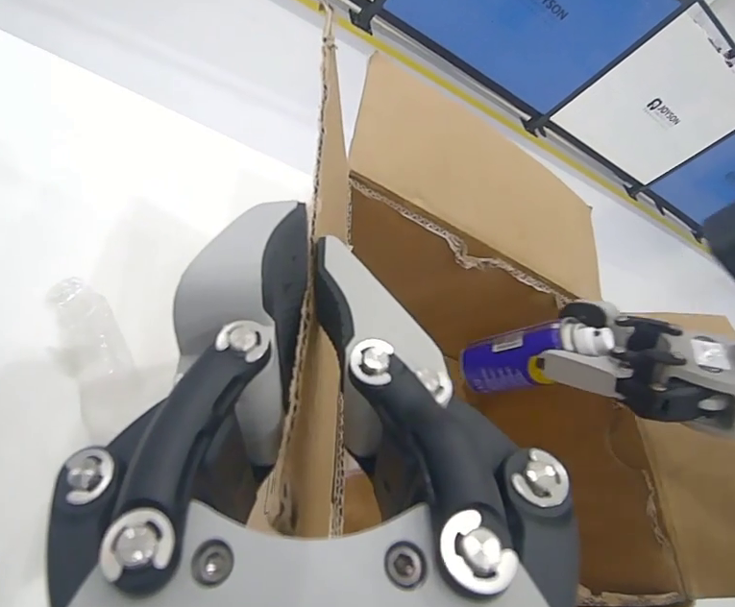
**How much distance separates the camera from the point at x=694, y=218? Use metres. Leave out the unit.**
4.556

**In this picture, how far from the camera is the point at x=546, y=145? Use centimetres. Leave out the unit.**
320.8

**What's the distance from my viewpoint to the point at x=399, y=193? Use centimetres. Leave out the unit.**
31.4

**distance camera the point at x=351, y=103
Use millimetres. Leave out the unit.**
1860

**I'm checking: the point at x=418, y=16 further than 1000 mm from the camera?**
yes

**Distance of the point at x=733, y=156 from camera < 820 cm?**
yes

